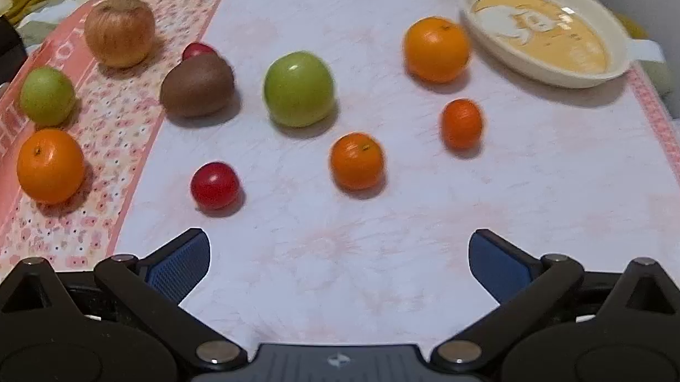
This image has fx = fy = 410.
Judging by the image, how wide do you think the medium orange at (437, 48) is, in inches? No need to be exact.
2 inches.

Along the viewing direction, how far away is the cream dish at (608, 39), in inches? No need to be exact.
15 inches.

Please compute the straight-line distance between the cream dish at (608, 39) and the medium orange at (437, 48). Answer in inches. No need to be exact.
9 inches.

